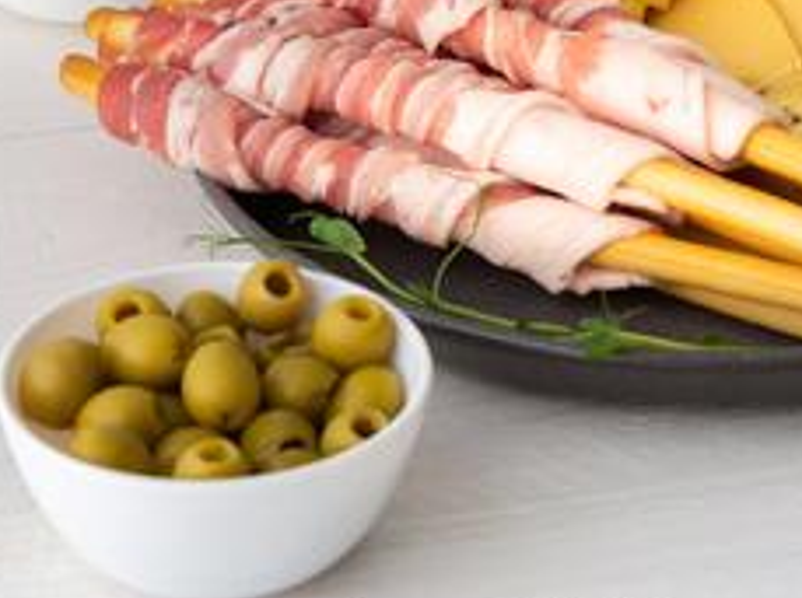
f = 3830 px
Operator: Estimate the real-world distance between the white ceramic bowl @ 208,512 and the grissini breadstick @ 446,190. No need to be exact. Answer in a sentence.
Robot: A string stretched from the white ceramic bowl @ 208,512 to the grissini breadstick @ 446,190 would measure 13 cm.
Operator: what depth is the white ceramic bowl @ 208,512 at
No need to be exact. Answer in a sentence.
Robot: From where the picture was taken, the white ceramic bowl @ 208,512 is about 78 cm away.
